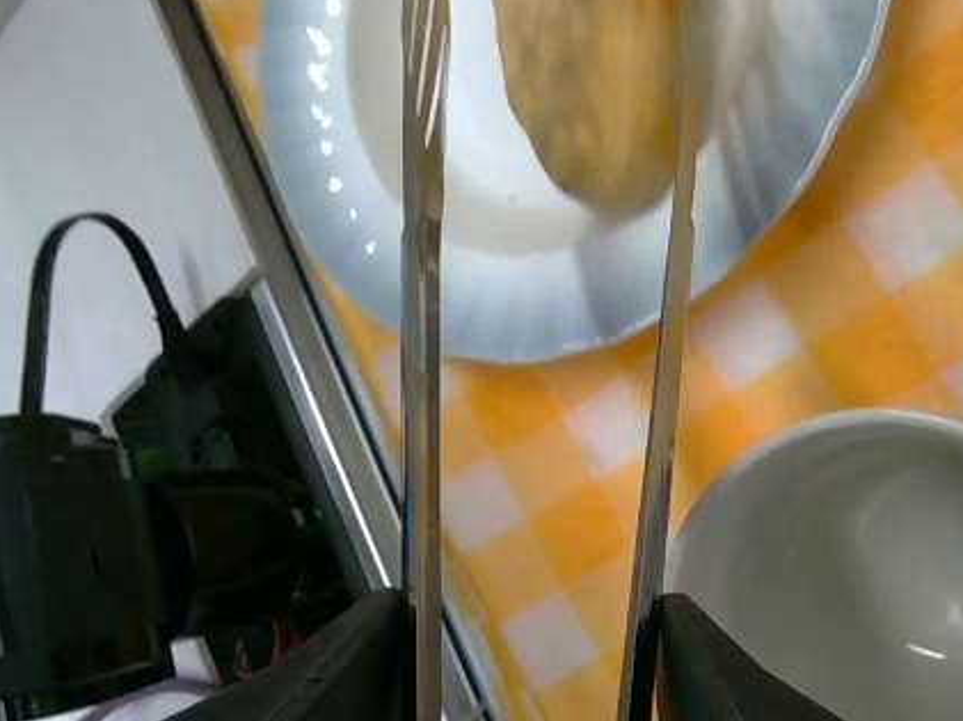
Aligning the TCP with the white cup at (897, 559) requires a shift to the right.
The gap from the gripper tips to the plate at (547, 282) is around 13.7 cm.
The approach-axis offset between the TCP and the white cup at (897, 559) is 5.0 cm.
